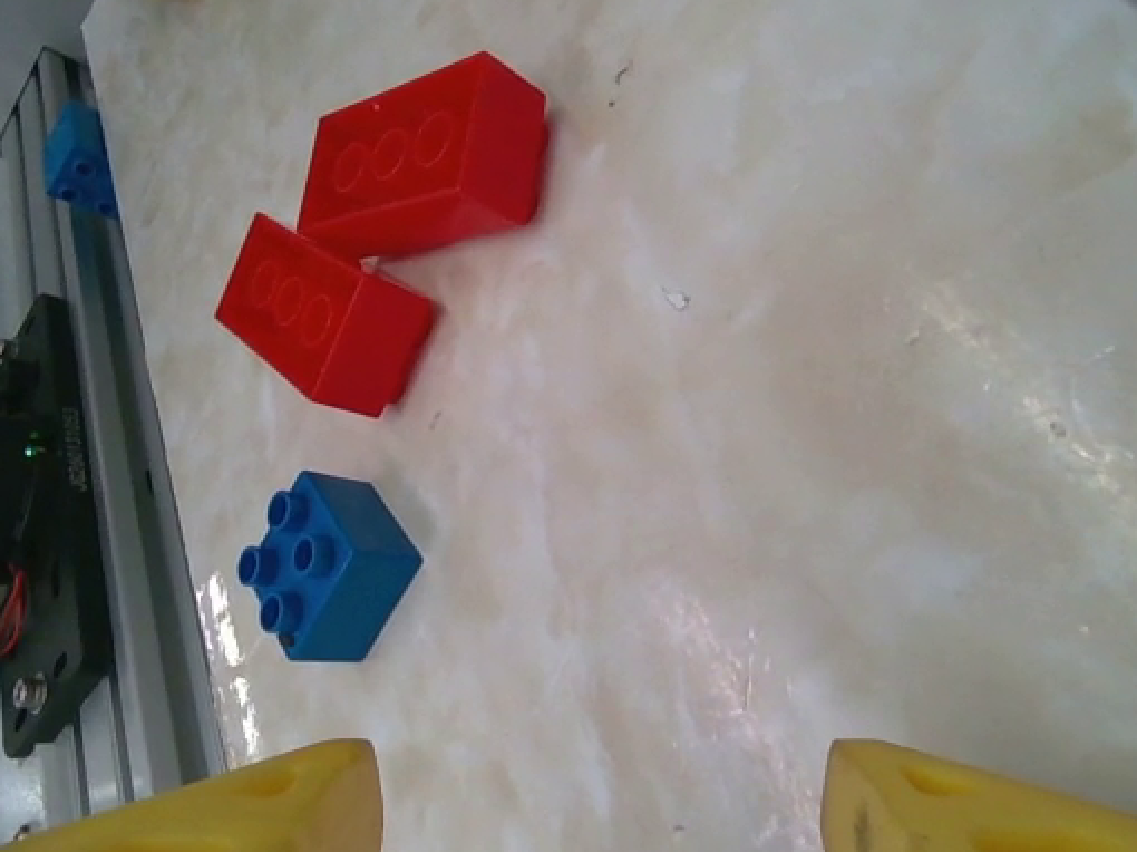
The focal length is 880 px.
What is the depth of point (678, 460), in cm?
15.9
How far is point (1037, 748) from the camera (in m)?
0.11
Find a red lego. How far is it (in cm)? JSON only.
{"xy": [431, 163], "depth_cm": 18.9}
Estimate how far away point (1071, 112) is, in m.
0.13
